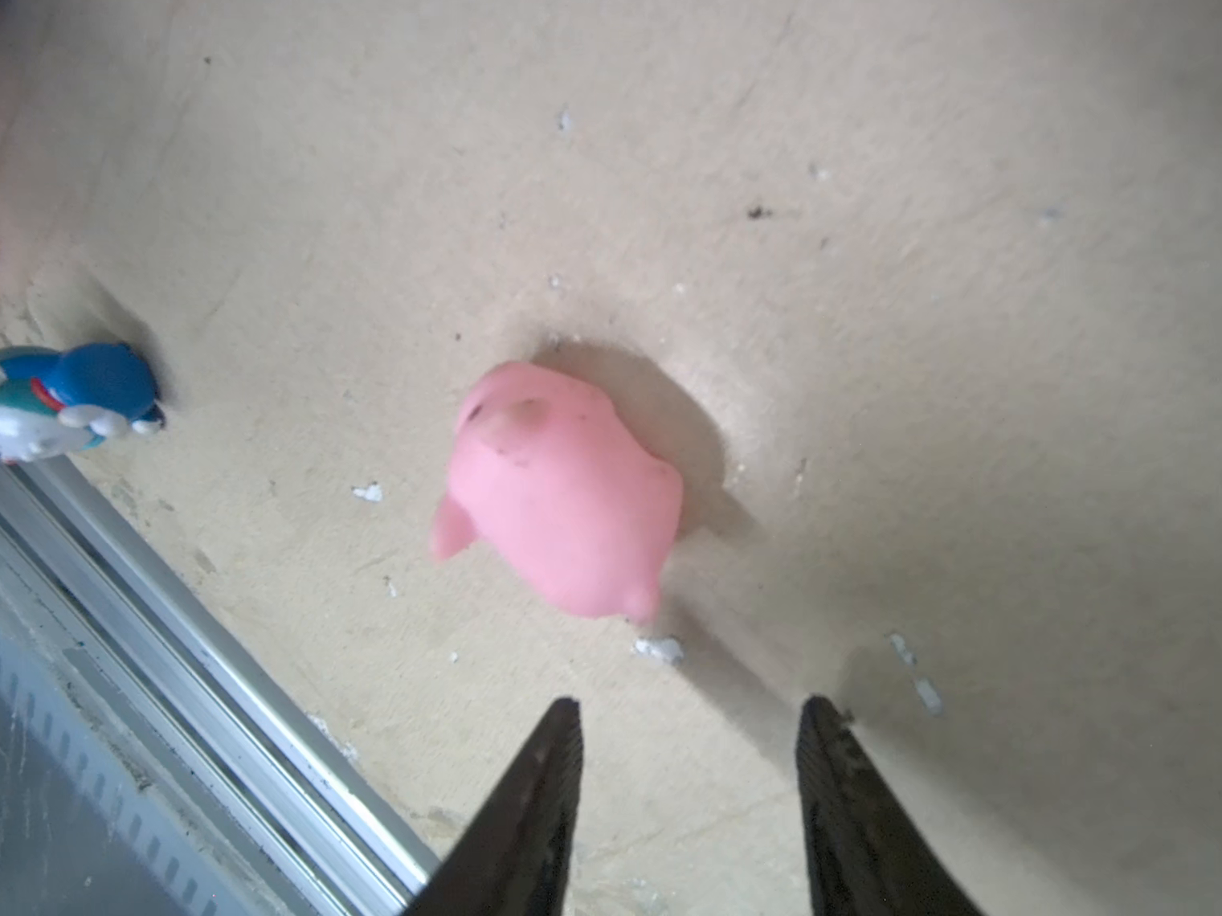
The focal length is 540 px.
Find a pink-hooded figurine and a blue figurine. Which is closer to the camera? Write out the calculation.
Pink-hooded figurine: at (563, 492), depth ≈ 8.6 cm
Blue figurine: at (54, 402), depth ≈ 14.0 cm
Compare the depths: 8.6 < 14.0
Closer to the camera: pink-hooded figurine
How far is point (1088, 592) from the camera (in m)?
0.085
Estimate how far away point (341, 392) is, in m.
0.129
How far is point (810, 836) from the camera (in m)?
0.087
